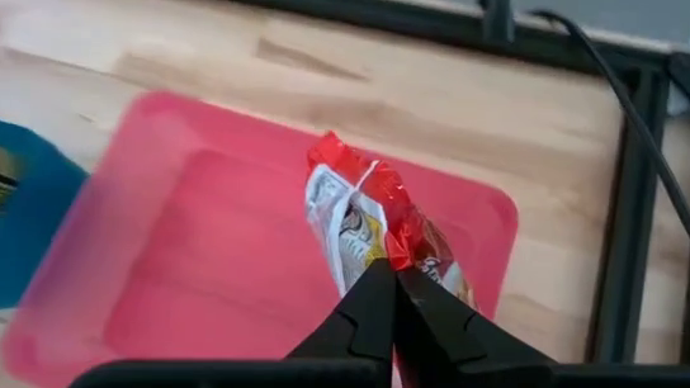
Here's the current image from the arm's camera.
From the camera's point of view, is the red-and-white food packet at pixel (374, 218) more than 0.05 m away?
Yes.
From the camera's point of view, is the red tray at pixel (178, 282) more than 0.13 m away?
Yes.
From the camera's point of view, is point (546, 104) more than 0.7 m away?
No.
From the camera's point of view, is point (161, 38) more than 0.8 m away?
No.
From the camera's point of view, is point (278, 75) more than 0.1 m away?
Yes.
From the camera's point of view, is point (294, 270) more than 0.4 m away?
No.
